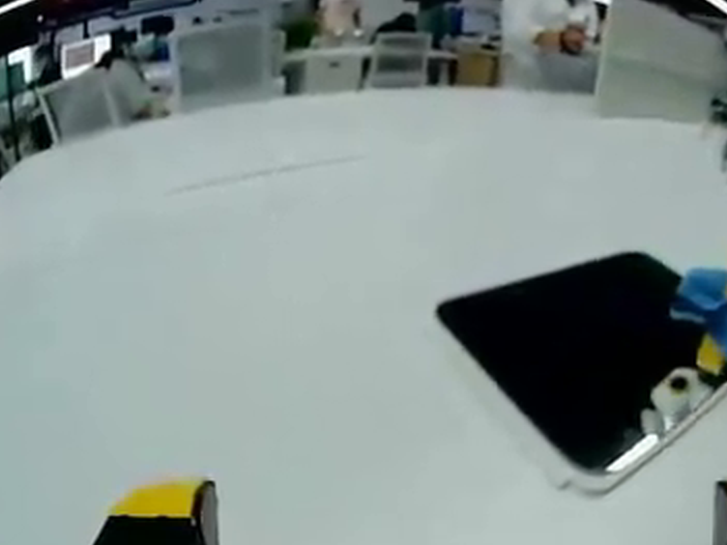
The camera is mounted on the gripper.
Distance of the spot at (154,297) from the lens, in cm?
33.0 centimeters
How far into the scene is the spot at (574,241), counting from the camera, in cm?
39.0 centimeters
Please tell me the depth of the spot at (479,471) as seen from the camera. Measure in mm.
192 millimeters
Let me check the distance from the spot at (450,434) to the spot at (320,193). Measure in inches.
13.5 inches
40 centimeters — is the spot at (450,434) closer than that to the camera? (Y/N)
Y
